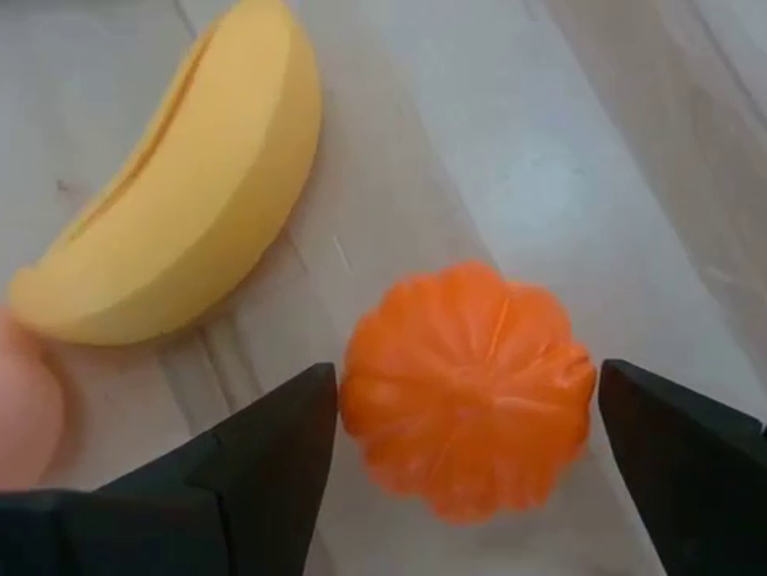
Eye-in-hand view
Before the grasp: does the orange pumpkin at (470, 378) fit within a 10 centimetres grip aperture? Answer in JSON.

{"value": true}

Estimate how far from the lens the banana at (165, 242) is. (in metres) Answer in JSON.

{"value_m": 0.104}

